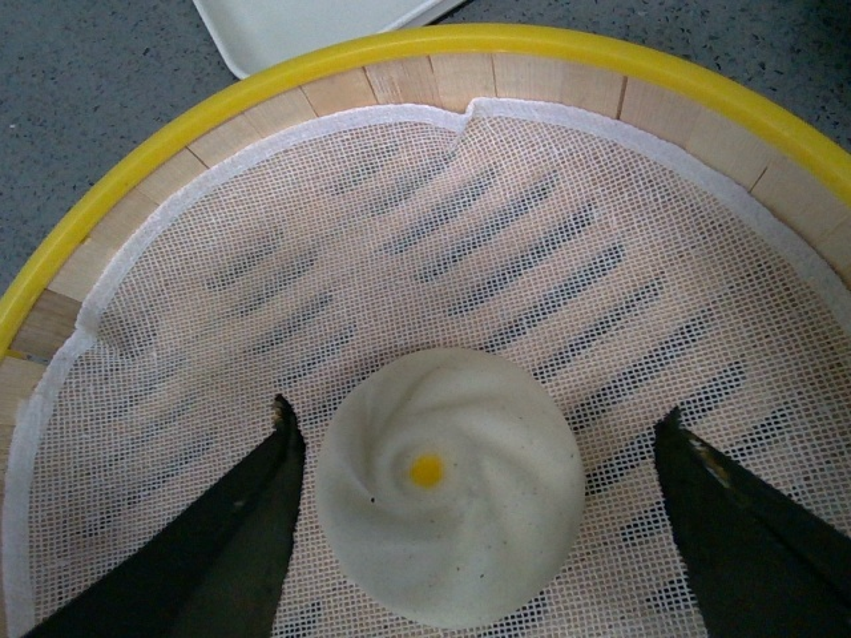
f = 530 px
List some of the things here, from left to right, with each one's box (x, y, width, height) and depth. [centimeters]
- bamboo steamer basket: [0, 25, 851, 448]; 10.2 cm
- white mesh steamer cloth: [4, 100, 847, 537]; 13.5 cm
- white steamed bun: [316, 348, 269, 281]; 9.7 cm

